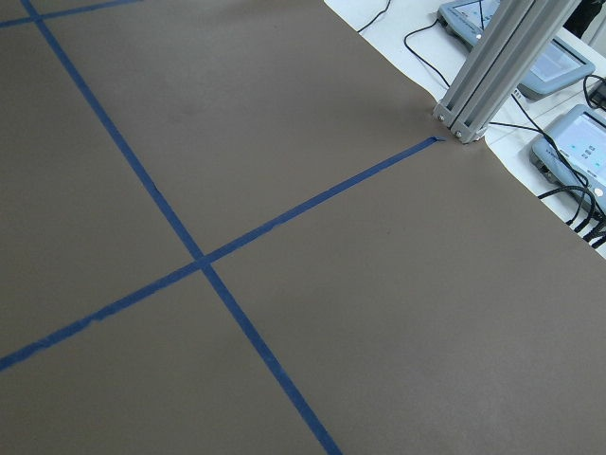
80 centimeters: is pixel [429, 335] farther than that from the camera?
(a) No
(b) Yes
(a)
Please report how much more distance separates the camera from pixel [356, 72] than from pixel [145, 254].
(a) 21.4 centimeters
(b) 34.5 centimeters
(a)
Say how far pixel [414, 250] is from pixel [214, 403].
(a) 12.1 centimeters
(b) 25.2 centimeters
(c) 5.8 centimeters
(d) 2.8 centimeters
(b)
